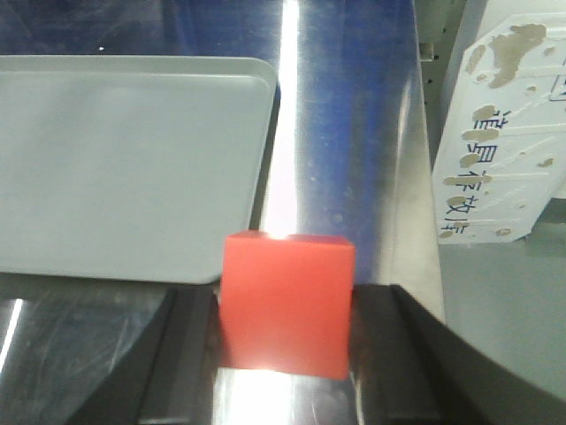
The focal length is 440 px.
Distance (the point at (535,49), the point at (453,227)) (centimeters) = 48.9
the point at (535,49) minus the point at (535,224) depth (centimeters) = -42.1
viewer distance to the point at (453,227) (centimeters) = 110.6
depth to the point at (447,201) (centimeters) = 103.4
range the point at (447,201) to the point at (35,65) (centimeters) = 87.3
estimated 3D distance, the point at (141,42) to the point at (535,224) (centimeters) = 108.7
